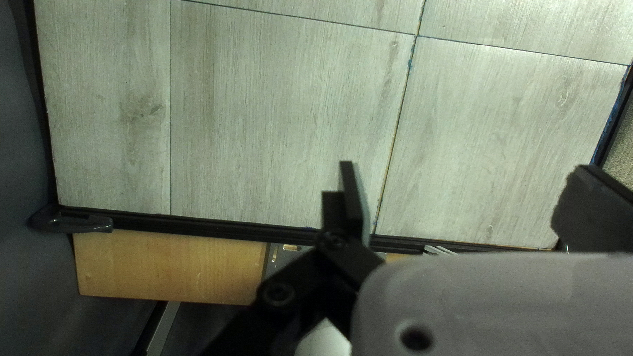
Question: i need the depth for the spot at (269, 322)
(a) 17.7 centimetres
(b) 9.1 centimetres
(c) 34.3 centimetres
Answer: b

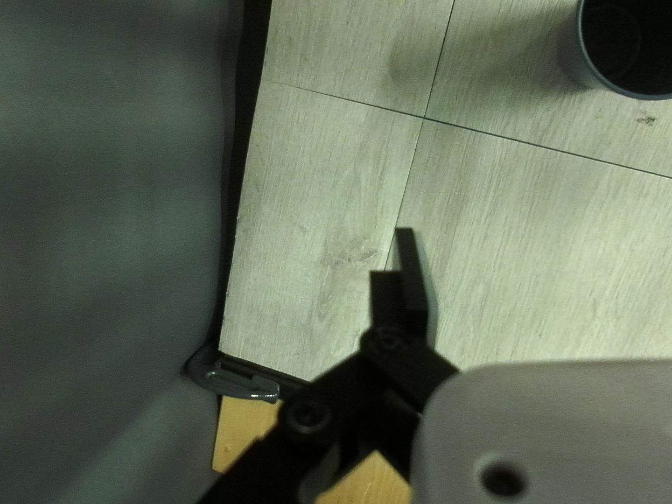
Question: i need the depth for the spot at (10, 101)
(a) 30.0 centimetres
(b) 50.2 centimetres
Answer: a

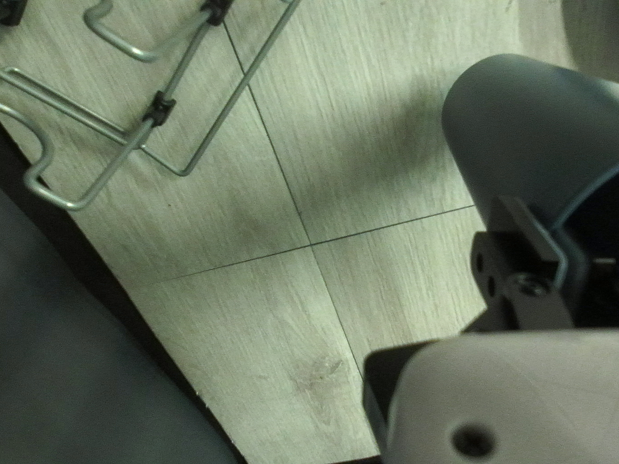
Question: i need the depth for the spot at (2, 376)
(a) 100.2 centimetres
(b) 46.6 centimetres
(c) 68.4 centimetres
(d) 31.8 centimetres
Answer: d

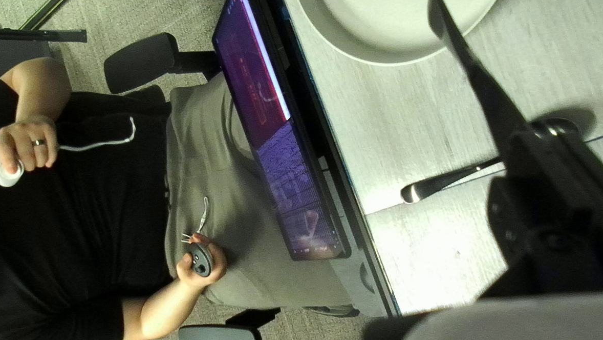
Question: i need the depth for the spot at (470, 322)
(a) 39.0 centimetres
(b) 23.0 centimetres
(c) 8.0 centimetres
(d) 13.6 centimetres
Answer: c

